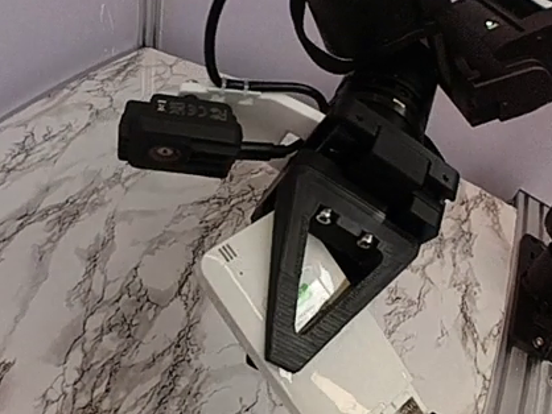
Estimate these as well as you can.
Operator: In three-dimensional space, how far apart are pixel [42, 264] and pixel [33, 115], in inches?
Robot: 11.5 inches.
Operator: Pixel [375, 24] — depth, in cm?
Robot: 20.8 centimeters.
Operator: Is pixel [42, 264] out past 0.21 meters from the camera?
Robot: Yep.
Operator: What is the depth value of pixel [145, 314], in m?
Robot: 0.380 meters.
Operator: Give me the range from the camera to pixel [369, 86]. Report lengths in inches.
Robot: 9.0 inches.
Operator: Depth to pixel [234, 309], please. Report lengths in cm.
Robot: 17.4 centimeters.
